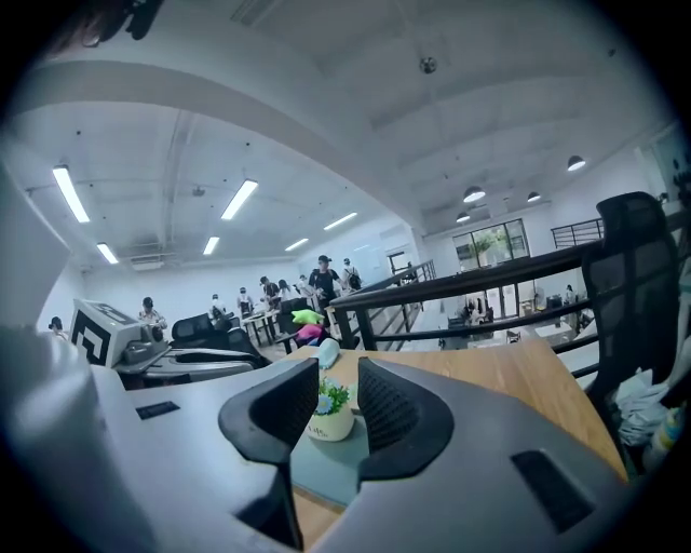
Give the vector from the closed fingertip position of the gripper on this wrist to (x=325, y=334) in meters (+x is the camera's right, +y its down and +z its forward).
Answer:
(-0.171, 0.535, 1.553)

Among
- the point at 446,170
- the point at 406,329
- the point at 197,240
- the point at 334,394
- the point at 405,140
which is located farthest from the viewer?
the point at 197,240

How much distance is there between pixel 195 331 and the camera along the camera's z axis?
3.179 ft

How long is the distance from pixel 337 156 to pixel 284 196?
10.502 feet

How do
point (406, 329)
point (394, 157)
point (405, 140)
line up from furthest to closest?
point (394, 157)
point (405, 140)
point (406, 329)

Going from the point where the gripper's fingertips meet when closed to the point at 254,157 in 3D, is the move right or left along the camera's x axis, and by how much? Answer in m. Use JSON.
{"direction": "left", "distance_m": 1.589}

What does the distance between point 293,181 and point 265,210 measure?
1.282 m

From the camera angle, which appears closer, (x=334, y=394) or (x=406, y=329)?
(x=334, y=394)

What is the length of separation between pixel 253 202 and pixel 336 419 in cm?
460.2

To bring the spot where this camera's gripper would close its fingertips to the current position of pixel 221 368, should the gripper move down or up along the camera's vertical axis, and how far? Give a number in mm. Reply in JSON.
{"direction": "down", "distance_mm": 23}

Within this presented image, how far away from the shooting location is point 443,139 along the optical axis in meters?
2.595

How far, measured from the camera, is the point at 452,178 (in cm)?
400.2

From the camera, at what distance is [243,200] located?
2330mm

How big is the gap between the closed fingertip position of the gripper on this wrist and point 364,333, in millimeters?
794

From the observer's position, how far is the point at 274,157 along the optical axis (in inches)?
100.05

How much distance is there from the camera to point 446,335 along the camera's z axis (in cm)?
62.7

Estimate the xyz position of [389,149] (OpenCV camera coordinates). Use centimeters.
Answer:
(99.2, -273.3, 288.3)

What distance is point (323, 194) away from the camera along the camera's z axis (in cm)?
433.3

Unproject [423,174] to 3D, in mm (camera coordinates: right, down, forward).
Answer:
(2252, -2880, 3822)

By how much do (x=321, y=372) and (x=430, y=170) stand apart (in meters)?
5.120

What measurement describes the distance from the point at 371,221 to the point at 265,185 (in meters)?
3.449

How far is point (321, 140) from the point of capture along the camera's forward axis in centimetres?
101.2

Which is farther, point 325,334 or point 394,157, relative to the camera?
point 394,157

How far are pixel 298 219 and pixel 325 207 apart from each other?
1.022 meters

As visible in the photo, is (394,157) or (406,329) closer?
(406,329)

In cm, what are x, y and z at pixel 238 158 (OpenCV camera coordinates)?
(-184.7, -212.8, 222.2)

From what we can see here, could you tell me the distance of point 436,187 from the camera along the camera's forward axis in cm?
447.3
